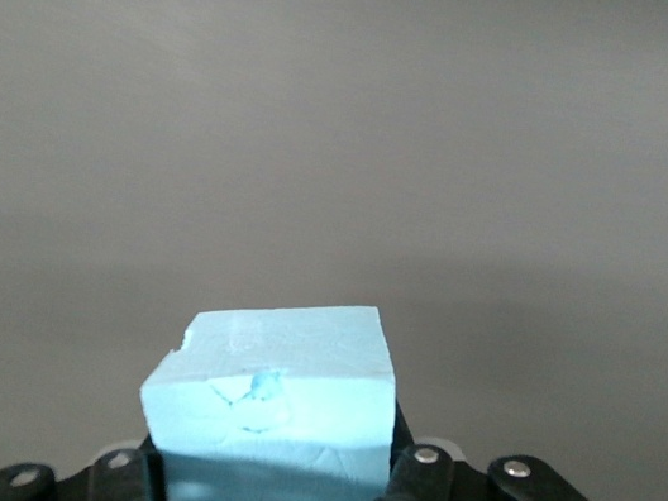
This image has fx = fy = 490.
the depth at the surface at <349, 338>? Round it. Don't use digits.

fourteen centimetres

Camera-wise, the surface at <57, 39> or the light blue block @ <271, 414>, which is closer? If it isn't there, say 'unknown'.

the light blue block @ <271, 414>

